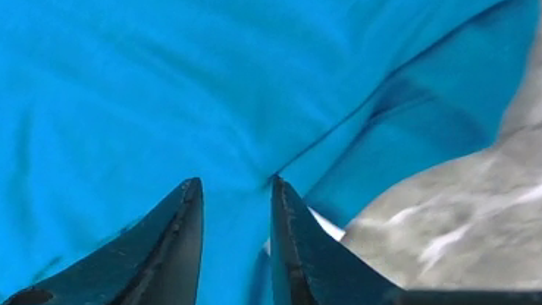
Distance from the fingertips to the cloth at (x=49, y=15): 0.110 m.
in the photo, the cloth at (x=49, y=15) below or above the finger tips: Above.
